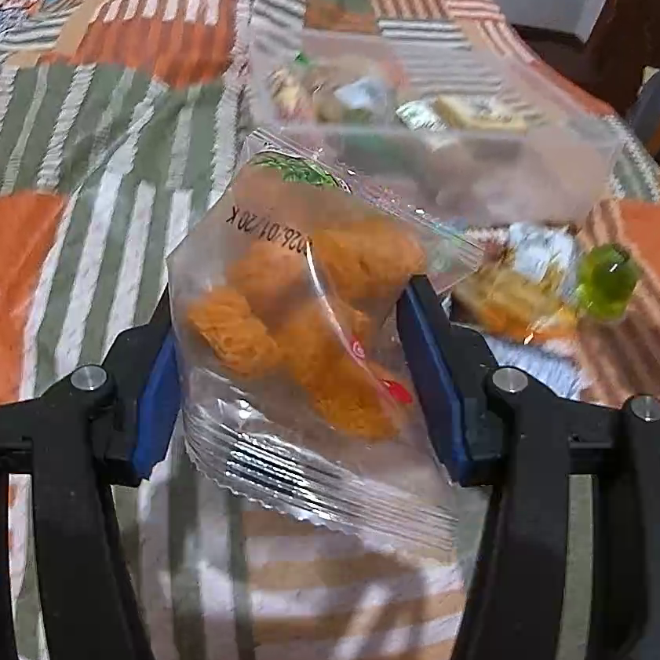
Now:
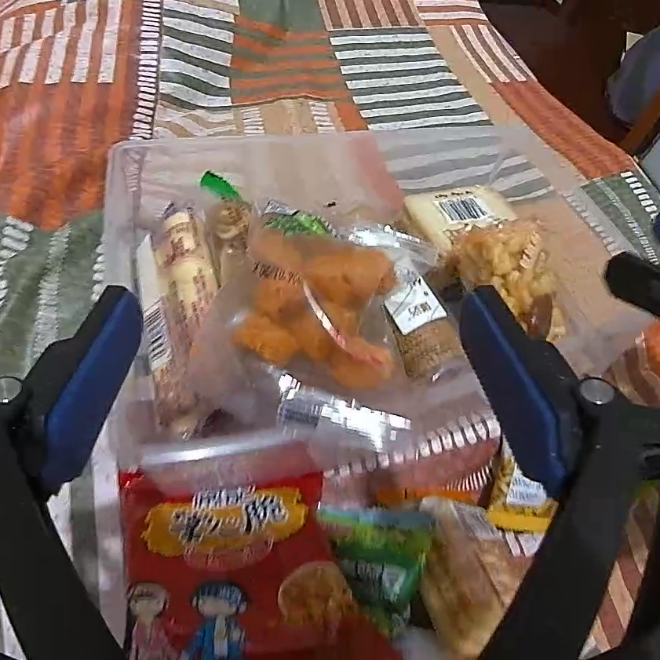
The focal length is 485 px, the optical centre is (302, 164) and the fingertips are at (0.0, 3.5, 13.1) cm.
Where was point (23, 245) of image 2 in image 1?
[164, 92]
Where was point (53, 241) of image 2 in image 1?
[189, 90]
